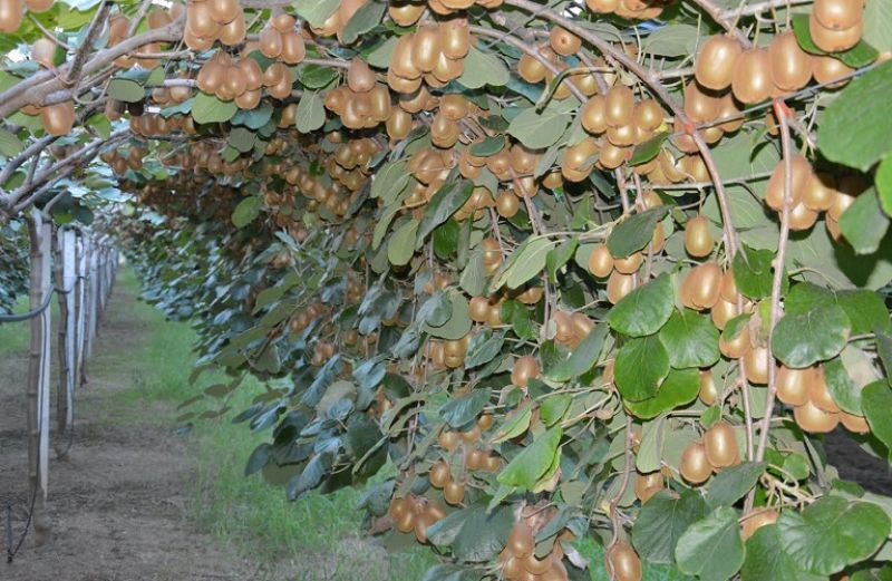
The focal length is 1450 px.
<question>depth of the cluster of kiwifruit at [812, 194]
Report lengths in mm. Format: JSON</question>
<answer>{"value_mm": 1728}</answer>
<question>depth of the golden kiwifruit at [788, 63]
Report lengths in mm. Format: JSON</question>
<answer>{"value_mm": 1682}</answer>
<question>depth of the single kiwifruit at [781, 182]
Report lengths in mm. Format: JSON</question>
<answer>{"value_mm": 1730}</answer>
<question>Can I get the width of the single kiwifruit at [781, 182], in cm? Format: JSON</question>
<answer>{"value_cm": 4.4}</answer>
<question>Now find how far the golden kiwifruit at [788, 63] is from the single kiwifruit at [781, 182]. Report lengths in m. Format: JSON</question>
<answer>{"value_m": 0.143}</answer>
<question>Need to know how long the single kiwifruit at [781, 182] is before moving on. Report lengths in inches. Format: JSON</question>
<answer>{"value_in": 2.8}</answer>
